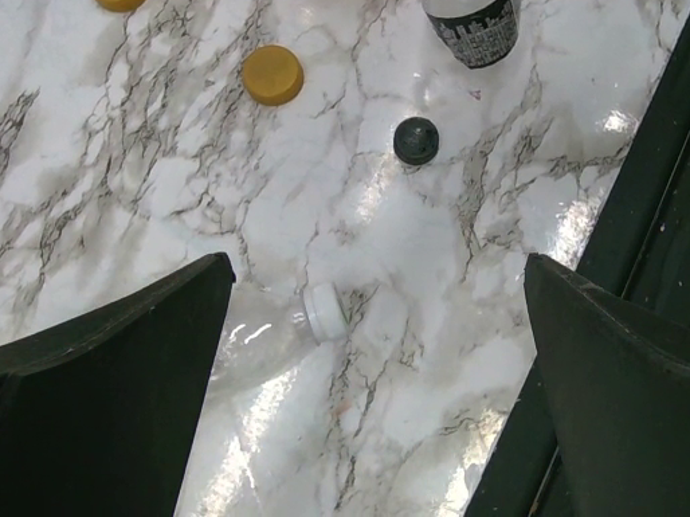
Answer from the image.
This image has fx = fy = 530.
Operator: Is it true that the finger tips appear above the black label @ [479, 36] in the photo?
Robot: No
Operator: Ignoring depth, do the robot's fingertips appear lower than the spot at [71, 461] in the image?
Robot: No
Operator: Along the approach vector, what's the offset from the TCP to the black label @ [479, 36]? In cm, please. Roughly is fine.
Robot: Roughly 18 cm
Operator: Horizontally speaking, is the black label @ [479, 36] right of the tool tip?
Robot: Yes
